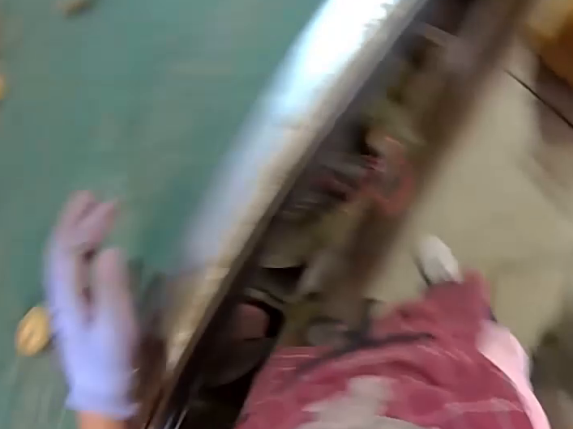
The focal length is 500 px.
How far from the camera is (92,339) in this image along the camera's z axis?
330mm

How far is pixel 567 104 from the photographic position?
123.5 cm

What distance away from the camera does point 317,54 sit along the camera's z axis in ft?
1.42

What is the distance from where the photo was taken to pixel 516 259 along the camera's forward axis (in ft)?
4.27

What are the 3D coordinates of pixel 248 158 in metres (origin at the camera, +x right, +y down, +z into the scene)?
(-0.035, -0.051, 0.455)

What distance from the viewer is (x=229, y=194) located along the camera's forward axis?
18.02 inches

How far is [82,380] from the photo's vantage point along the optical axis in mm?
334

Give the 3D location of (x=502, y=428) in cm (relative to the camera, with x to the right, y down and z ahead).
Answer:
(11.9, 11.9, 24.3)

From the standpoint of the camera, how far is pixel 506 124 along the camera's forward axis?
135.3cm

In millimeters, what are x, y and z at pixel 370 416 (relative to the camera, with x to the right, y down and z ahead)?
(50, 126, 292)

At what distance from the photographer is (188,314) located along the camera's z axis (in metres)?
0.43

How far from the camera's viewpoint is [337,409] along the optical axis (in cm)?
32.3
